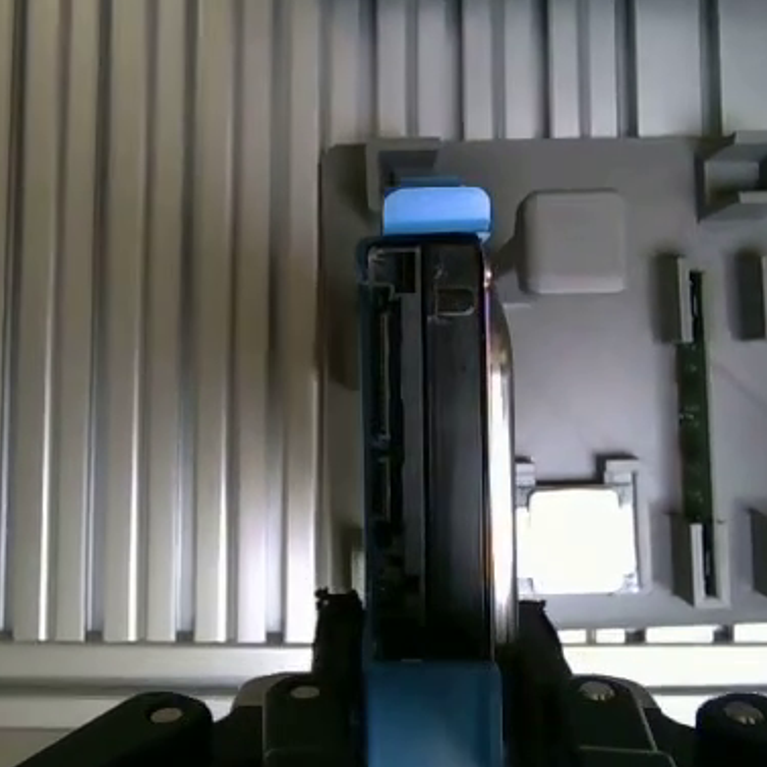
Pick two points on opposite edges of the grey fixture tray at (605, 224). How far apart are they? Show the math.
Actual size ~ 21.1 cm
Edge pixels: (562, 141), (573, 627)
Size in pixels = sqrt((573 - 562)**2 + (627 - 141)**2) = 486 px
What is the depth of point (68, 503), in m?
0.352
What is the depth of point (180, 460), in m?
0.352
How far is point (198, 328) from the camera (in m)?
0.355
